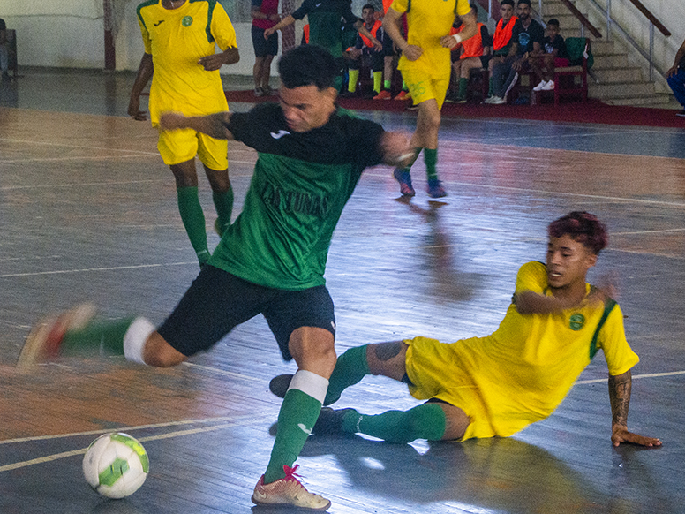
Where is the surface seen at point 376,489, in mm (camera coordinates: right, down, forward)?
(117, 801, 4469)

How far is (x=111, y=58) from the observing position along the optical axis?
40.7 m

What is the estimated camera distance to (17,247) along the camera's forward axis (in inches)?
377

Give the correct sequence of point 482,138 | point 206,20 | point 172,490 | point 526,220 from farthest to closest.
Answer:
point 482,138
point 526,220
point 206,20
point 172,490

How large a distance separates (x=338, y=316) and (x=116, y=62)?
34.9m

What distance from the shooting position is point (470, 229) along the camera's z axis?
10.3 metres

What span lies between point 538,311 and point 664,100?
21.6 m

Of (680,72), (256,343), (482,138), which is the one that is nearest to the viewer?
(256,343)

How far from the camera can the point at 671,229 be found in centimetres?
1024

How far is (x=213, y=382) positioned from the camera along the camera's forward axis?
586cm

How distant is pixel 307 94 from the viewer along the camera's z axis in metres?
4.46

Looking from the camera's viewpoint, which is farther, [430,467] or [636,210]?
[636,210]

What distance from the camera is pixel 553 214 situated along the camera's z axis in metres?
11.0

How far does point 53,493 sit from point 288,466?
0.81 metres

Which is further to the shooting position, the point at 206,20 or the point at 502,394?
the point at 206,20

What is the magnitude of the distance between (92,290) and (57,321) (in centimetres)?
312

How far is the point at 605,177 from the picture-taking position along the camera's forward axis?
44.6 ft

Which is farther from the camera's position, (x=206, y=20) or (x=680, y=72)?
(x=680, y=72)

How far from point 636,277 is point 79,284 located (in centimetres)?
352

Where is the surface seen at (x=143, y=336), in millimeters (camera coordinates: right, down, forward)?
(-717, 285, 4699)

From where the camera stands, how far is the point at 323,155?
15.0ft

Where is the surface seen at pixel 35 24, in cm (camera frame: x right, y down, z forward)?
(-1024, -777, 4371)

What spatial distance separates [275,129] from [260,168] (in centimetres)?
19
